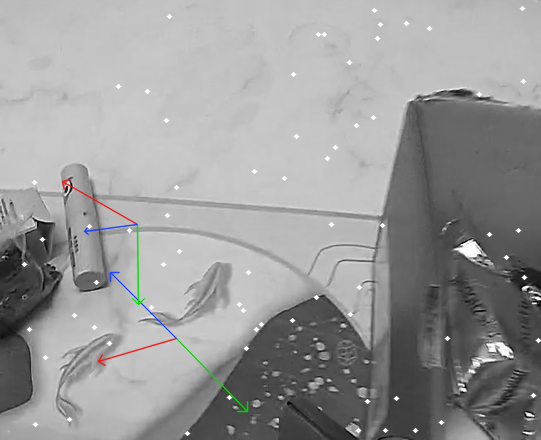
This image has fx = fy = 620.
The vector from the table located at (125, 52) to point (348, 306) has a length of 260mm.
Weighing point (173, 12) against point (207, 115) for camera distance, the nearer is point (207, 115).
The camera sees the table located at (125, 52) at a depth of 452mm.
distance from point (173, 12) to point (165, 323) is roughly 285mm
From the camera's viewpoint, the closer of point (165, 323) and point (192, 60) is point (165, 323).
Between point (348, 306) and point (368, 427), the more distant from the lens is point (348, 306).
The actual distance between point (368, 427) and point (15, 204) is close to 211mm.
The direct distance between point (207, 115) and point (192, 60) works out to 63mm.
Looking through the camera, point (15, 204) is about 312mm away.
